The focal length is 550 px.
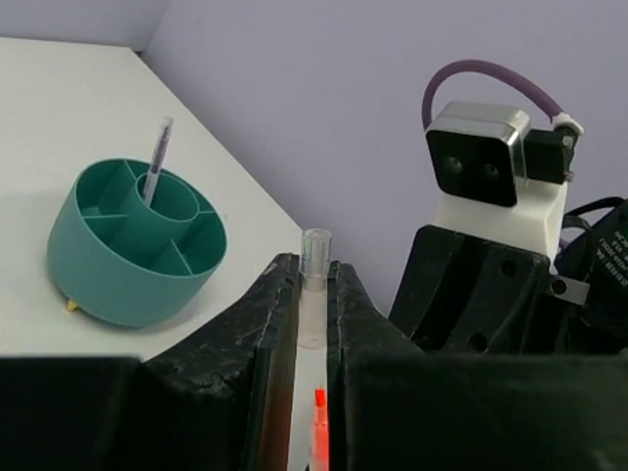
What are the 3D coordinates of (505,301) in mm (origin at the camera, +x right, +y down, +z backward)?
(76, 26, -214)

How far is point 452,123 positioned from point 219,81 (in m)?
0.708

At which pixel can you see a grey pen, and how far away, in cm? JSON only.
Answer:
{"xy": [155, 160], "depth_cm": 48.4}

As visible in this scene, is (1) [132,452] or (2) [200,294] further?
(2) [200,294]

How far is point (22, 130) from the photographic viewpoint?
0.615 metres

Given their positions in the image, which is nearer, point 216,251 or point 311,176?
point 216,251

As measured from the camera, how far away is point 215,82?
0.886m

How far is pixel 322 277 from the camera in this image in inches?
5.31

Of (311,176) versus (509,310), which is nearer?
(509,310)

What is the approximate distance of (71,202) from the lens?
0.457 metres

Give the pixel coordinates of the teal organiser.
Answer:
(129, 256)

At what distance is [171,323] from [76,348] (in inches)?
3.89

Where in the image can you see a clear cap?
[316, 254]

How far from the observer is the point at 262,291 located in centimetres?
11.7

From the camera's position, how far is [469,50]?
692 millimetres

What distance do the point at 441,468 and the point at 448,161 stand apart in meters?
0.225

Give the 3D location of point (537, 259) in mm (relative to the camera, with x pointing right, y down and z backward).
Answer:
(90, 10, -216)

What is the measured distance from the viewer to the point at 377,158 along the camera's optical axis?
787 mm

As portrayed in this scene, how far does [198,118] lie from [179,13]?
0.569 feet

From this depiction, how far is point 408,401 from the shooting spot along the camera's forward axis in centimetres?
3.3
